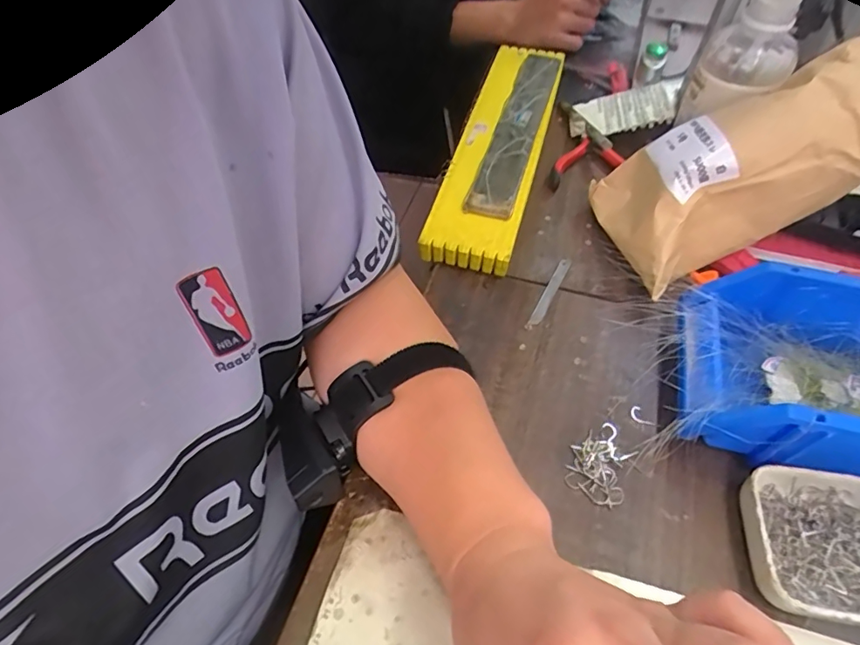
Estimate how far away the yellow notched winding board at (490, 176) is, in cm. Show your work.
Opposite edges: (522, 48), (459, 267)
Actual size ≈ 24.1 cm
Size in pixels = √((522 − 459)² + (267 − 48)²) = 228 px
Focal length ≈ 510 px
Distance = focal length × actual size ÷ size in pixels = 510 × 24.1 ÷ 228 = 53.9 cm
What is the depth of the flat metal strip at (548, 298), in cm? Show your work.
Opposite edges: (567, 259), (530, 329)
Actual size ≈ 6.8 cm
Size in pixels = √((567 − 530)² + (329 − 259)²) = 79 px
Distance = focal length × actual size ÷ size in pixels = 510 × 6.8 ÷ 79 = 43.9 cm
